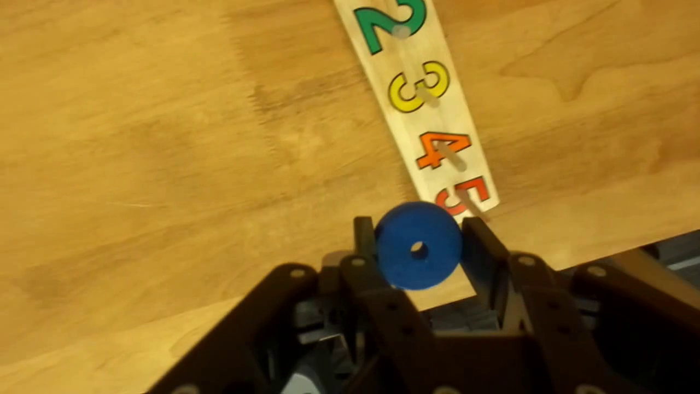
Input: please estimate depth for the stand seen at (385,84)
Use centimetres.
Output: 26.1 centimetres.
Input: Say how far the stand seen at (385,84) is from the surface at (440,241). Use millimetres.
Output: 132 millimetres.
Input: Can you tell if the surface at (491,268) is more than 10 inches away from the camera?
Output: No.
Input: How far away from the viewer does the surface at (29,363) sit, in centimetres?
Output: 33.1 centimetres.
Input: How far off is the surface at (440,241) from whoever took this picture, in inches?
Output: 6.6 inches.
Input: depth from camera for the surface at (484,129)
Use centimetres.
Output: 28.6 centimetres.
